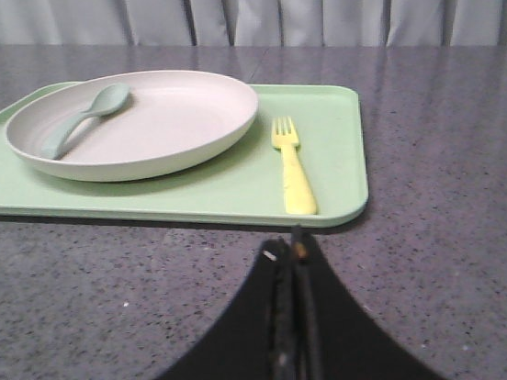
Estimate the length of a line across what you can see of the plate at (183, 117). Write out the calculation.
True size ~ 21.2 cm
Edge pixels: (9, 143), (256, 108)
Size in pixels = sqrt((256 - 9)**2 + (143 - 108)**2) = 249 px
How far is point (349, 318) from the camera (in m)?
0.076
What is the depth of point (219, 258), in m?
0.284
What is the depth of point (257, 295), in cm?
8.5
